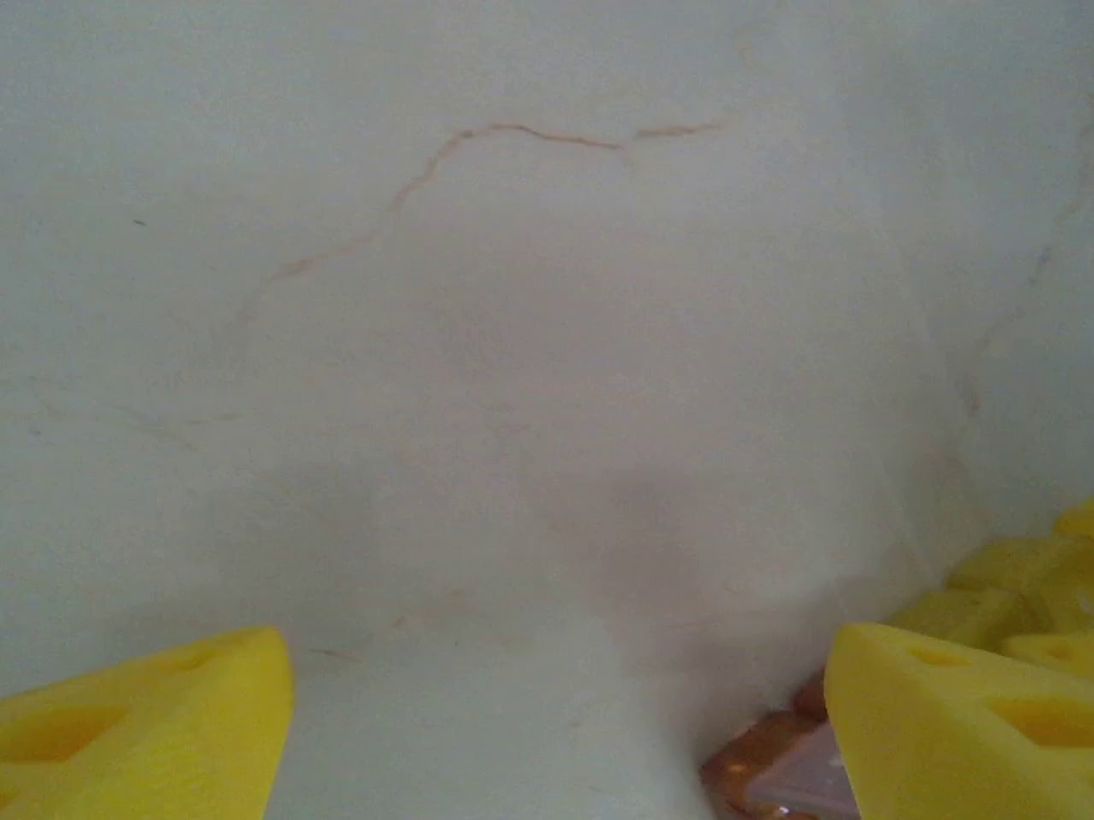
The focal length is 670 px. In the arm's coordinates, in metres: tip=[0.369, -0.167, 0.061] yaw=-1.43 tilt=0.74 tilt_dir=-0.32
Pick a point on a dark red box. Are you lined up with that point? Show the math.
Dark red box: pixel (758, 766)
Going straight down, the gripper lands at: (475, 626)
Offset right in the image ≈ 0.057 m
Offset up in the image ≈ -0.030 m
Image right, in the arm's axes = (cos(yaw), sin(yaw)) = (cos(-1.43), sin(-1.43)) = (0.140, -0.990)
Image up, in the arm's axes = (-sin(yaw), cos(yaw)) = (0.990, 0.140)
Move = offset right * image right + offset up * image up = 0.057 * (0.140, -0.990) + (-0.030) * (0.990, 0.140) = (-0.022, -0.061) m
New position = tip + move = (0.369, -0.167) + (-0.022, -0.061) = (0.347, -0.228) m
Distance to move = sqrt((-0.022)^2 + (-0.061)^2) = 0.065 m
Lined up (within 0.02 m)? 0.065 >= 0.02, so no
